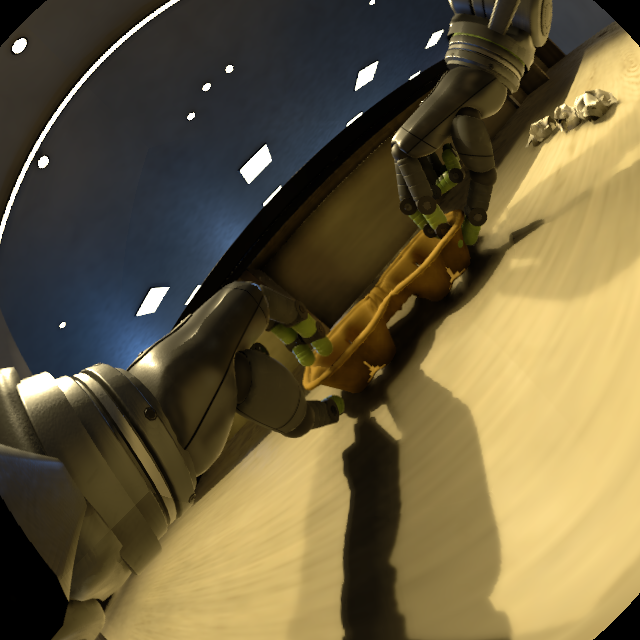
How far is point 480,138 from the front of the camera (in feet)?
0.373

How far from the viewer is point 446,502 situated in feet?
0.237

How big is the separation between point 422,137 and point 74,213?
246.9 centimetres

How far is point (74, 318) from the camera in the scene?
1963mm

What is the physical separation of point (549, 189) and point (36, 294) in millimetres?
2967

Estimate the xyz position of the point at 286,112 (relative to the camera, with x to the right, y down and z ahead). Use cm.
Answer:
(-47.3, -293.2, 272.3)

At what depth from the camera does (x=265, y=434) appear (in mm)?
353

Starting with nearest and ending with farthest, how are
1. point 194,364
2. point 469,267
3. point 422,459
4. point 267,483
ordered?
point 194,364 → point 422,459 → point 469,267 → point 267,483

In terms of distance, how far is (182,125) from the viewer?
1.610 m

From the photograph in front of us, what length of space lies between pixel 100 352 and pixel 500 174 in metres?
4.628

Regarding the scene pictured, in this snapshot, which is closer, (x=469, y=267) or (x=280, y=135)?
(x=469, y=267)

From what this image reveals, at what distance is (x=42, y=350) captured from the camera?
158.4 centimetres

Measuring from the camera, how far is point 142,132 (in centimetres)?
130.1

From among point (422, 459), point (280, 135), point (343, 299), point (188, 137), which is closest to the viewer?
point (422, 459)

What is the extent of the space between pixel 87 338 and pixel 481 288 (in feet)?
13.058

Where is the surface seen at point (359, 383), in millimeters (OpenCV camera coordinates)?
(33, 53, 204)

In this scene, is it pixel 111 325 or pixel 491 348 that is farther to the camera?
pixel 111 325

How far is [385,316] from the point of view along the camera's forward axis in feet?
0.661

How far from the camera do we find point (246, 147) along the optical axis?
2.783 metres

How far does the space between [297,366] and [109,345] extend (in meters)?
4.225

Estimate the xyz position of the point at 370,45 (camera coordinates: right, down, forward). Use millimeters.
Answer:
(795, -4321, 2233)

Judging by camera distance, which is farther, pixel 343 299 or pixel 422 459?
pixel 343 299
